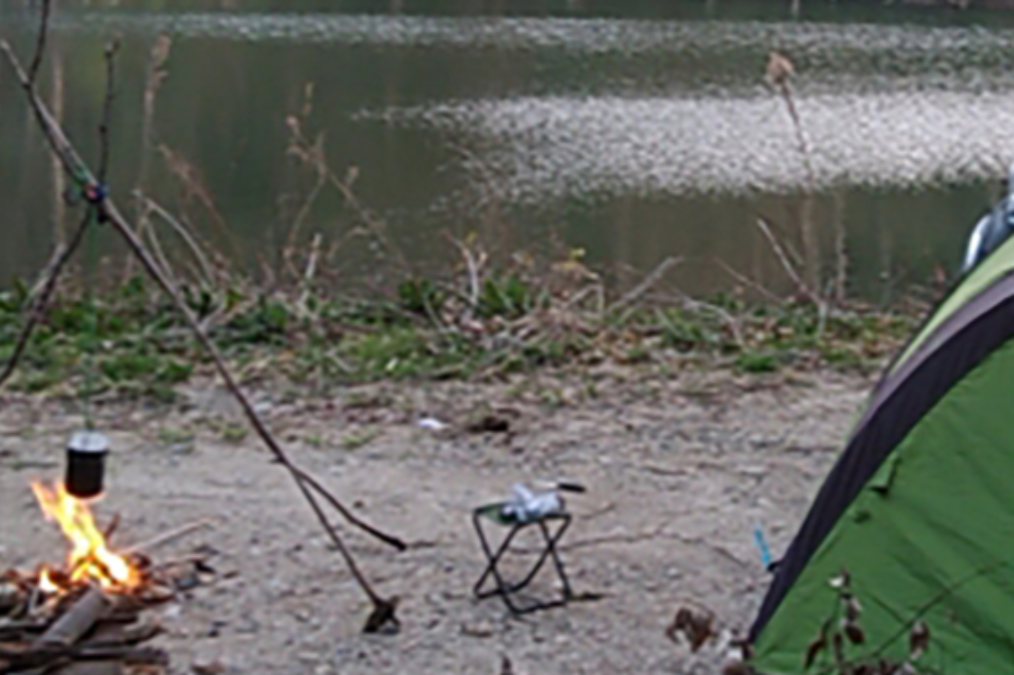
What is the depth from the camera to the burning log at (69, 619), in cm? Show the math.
Edges: (40, 647), (101, 588)
Real size across the view ≈ 17.0 cm
Size in the image = √((101 − 40)² + (647 − 588)²) = 85 px
Focal length ≈ 1740 px
Distance from the camera = focal length × real size / size in the image = 1740 × 17.0 / 85 = 348.0 cm
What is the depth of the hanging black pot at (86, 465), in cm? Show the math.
Edges: (89, 430), (81, 499)
Real size across the view ≈ 15.1 cm
Size in the image = √((89 − 81)² + (499 − 430)²) = 69 px
Distance from the camera = focal length × real size / size in the image = 1740 × 15.1 / 69 = 380.8 cm
